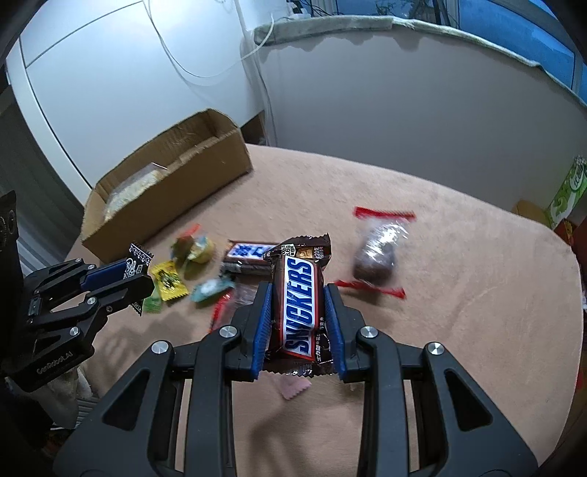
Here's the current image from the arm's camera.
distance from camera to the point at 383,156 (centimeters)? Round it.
66
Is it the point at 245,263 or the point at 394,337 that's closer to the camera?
point at 394,337
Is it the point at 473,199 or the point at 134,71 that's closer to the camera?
point at 473,199
